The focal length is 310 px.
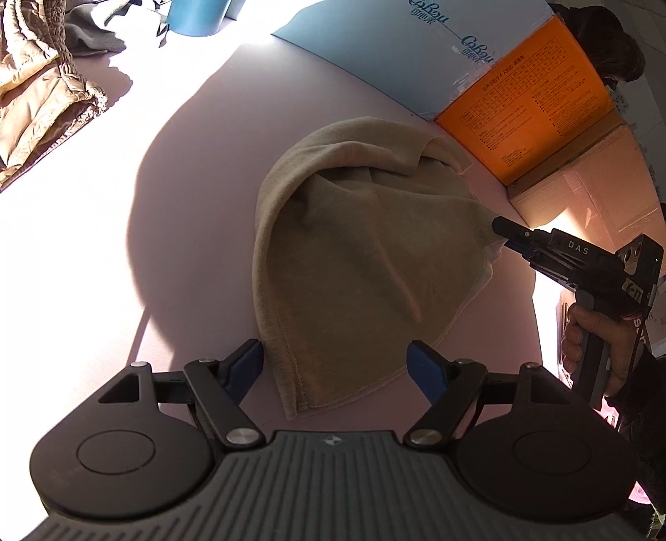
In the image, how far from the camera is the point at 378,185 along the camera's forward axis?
0.258 meters

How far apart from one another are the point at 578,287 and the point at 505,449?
10.88 inches

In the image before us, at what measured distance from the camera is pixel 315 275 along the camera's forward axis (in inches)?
7.34

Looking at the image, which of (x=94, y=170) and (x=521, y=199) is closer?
(x=94, y=170)

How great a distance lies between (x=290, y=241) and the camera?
0.617ft

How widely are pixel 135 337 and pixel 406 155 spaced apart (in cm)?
28.2

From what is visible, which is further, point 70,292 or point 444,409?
point 70,292

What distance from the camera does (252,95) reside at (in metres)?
0.242

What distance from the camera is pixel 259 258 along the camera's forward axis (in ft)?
0.541

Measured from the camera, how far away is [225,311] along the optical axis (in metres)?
0.159

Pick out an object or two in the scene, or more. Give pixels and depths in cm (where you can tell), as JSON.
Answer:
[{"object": "tan quilted jacket", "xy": [37, 91]}, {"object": "orange box", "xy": [529, 112], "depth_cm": 37.7}, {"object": "pink table", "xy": [200, 175], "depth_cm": 18.3}, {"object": "beige garment", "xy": [353, 257], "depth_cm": 20.6}, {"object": "light blue box", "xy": [374, 54], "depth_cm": 33.2}]

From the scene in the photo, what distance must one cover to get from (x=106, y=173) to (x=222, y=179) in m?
0.079

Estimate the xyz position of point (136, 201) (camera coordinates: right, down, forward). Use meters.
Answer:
(-0.115, -0.041, 0.152)

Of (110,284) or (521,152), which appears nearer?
(110,284)

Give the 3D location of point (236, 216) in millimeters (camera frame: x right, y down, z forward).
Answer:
(-61, -34, 186)

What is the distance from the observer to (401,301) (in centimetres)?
20.6

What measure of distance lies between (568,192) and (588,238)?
12.3 centimetres

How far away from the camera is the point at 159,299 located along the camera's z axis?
0.141m
